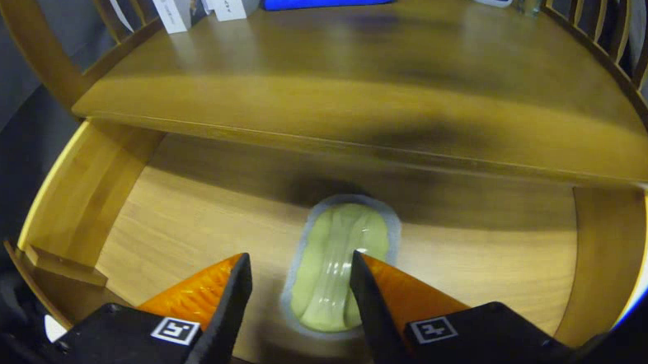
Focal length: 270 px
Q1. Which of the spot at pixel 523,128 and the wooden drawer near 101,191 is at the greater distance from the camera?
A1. wooden drawer near 101,191

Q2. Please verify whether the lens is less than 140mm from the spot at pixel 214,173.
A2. No

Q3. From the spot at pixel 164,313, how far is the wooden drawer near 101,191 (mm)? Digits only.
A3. 220

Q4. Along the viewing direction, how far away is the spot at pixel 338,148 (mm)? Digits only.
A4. 123

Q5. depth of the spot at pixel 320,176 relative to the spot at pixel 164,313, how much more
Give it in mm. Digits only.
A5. 172

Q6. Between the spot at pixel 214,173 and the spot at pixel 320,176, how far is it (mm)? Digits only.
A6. 108

